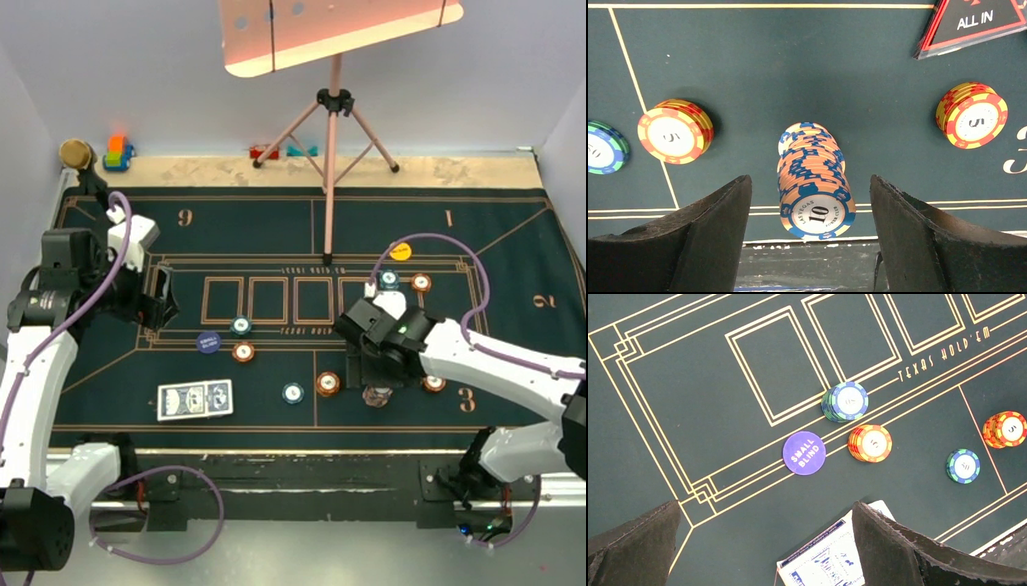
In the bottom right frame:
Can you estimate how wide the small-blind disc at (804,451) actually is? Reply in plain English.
I'd put it at 4.8 centimeters.
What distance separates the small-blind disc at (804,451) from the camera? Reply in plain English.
Roughly 31.6 centimeters.
